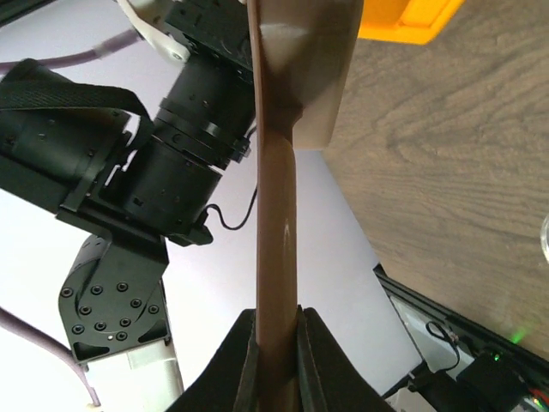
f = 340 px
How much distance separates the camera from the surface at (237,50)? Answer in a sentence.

In camera coordinates, the surface at (237,50) has a depth of 0.18 metres.

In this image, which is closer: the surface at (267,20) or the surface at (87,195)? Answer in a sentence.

In this photo, of the surface at (267,20) and the surface at (87,195), the one closer to the camera is the surface at (267,20).

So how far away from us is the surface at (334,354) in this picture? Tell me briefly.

The scene depth at the surface at (334,354) is 0.07 metres.

